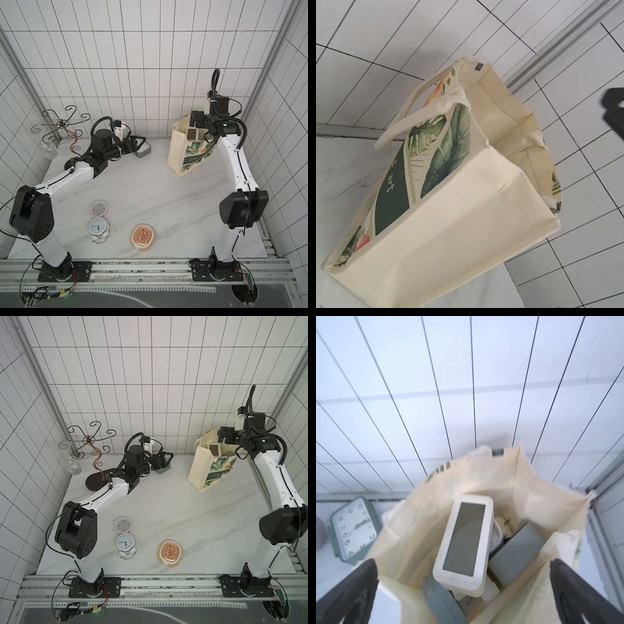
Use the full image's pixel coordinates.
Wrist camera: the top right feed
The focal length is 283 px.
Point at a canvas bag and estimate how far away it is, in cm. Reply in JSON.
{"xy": [455, 232], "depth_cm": 31.5}
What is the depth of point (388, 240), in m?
0.319
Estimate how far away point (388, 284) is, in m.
0.374
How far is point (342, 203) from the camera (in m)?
0.427
